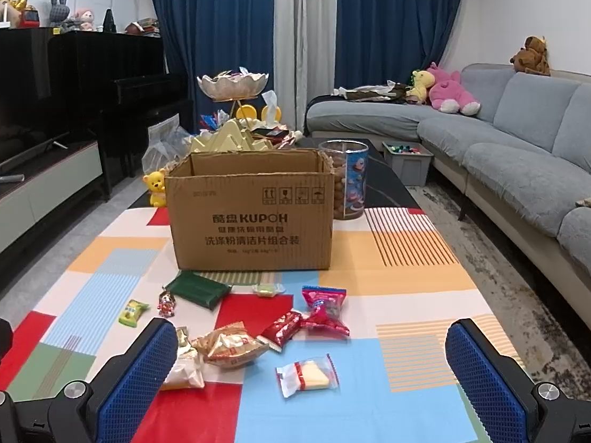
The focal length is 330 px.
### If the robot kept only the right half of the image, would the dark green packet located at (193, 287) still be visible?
no

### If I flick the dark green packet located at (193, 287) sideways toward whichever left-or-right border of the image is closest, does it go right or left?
left

